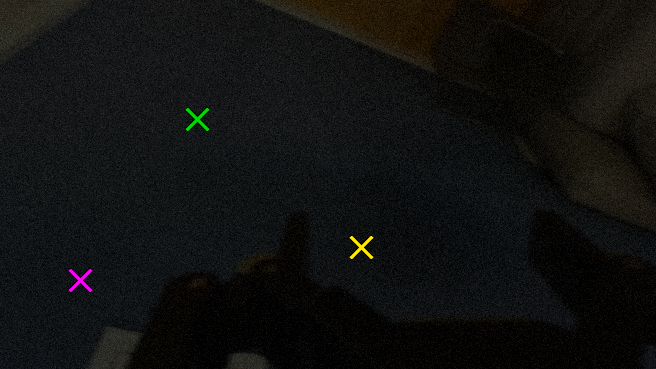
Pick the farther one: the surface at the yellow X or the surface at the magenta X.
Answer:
surface at the yellow X
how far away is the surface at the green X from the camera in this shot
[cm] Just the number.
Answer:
68.3
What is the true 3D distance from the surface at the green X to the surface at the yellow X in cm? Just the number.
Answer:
33.8
